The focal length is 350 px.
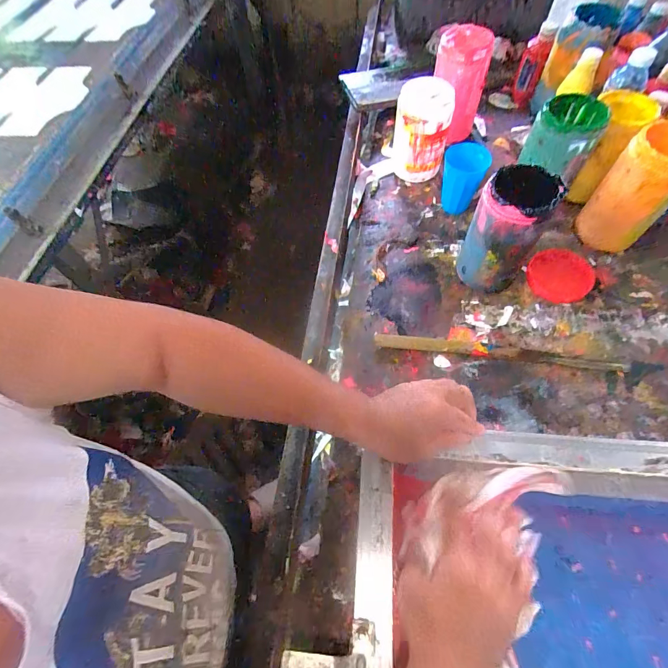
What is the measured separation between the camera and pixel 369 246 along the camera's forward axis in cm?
63.8

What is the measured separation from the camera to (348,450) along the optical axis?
46.5 centimetres

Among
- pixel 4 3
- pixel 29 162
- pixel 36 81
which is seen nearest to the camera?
pixel 29 162

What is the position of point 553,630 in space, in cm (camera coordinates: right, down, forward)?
(23.0, 31.1, 37.0)

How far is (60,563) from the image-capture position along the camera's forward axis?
8.14 inches

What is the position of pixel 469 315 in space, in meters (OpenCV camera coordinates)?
(0.212, -0.029, 0.551)

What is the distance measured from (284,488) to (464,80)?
2.473ft

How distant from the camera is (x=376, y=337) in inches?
20.95

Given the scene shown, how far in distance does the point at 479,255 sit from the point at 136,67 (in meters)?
1.27

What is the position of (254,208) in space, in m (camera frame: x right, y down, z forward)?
(-0.502, -0.791, 2.229)

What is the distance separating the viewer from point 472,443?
1.432 feet

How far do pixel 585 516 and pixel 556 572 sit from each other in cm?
7.3

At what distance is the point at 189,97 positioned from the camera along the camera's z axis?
65.97 inches

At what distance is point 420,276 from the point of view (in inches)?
23.45

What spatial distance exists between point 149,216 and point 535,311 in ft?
8.35

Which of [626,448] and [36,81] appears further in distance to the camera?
[36,81]

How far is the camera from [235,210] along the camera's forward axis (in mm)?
2299

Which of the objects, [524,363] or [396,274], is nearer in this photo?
[524,363]

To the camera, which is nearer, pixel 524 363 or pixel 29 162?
pixel 524 363

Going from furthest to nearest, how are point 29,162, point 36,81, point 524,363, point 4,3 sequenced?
1. point 4,3
2. point 36,81
3. point 29,162
4. point 524,363

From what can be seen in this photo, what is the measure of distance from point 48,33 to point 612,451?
2.49m

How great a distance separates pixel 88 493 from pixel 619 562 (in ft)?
1.73

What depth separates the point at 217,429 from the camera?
0.46m
